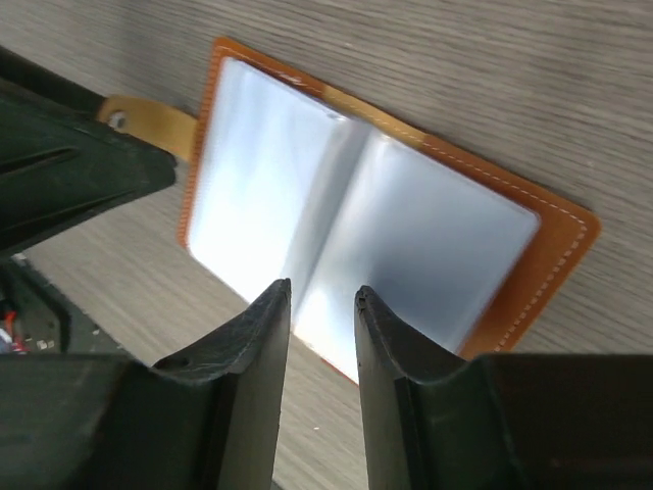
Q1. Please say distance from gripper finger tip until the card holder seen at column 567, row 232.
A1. 8.3 cm

